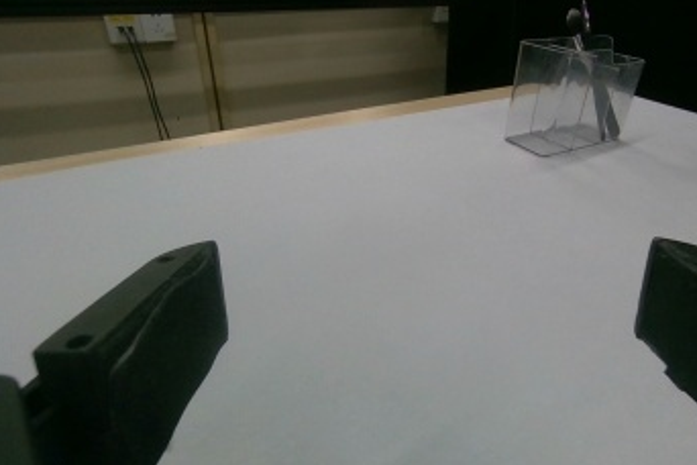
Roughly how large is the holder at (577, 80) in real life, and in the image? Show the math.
True span ≈ 12.4 cm
Edges: (565, 151), (585, 37)
Span in the image = √((585 − 565)² + (151 − 37)²) = 116 px
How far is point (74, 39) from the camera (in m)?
1.154
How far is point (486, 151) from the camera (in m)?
0.444
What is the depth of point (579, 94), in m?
0.416
